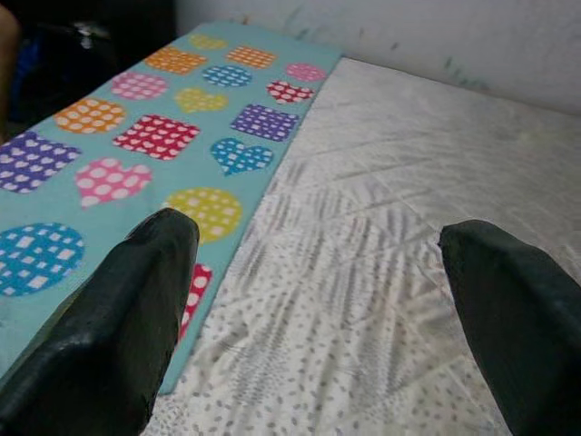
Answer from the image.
the point at (324, 182) depth from viewpoint: 28 in
nearer item, the point at (330, 261) vs the point at (350, 391): the point at (350, 391)
the point at (102, 195) camera distance: 24 in
the point at (93, 102) depth estimate: 32 in
